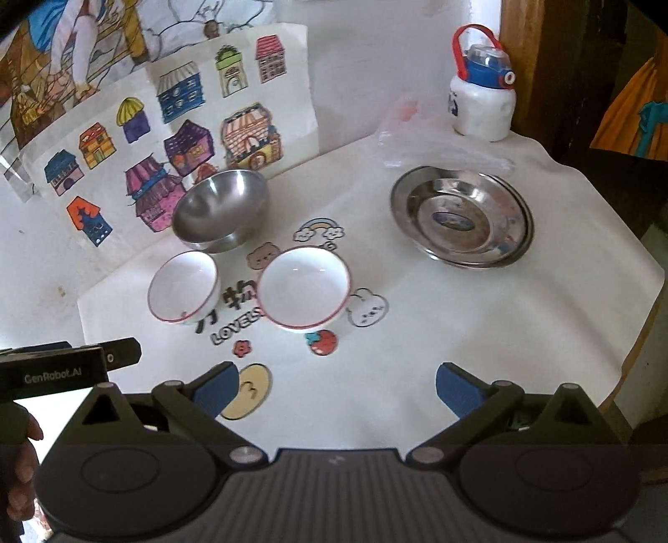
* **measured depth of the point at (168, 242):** 15 inches
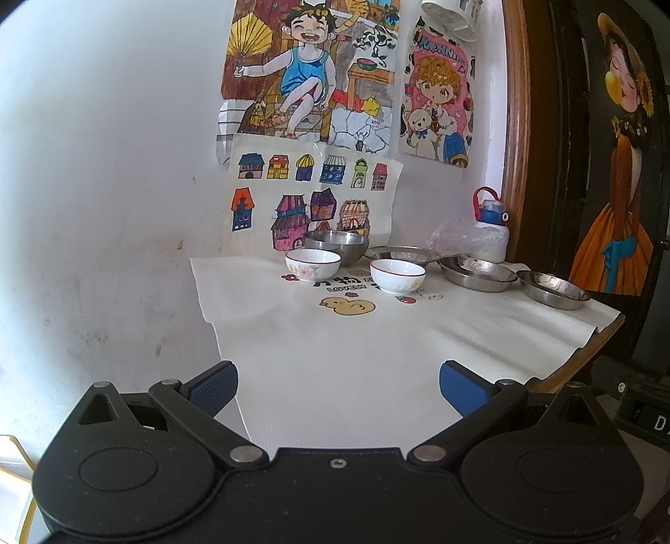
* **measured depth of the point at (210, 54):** 16 inches
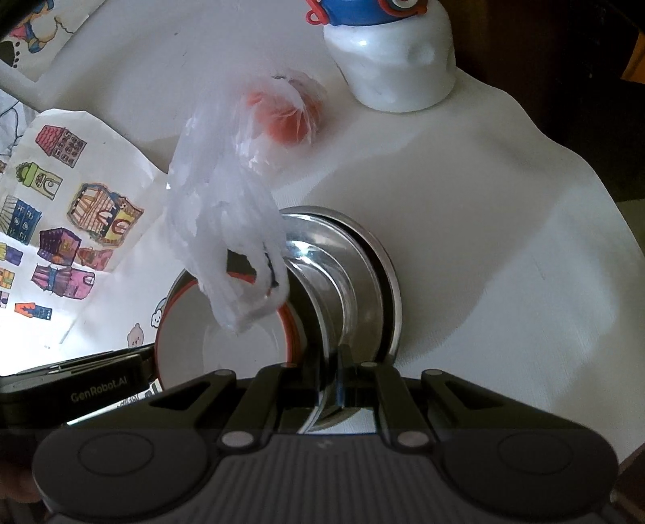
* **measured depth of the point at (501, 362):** 7 inches
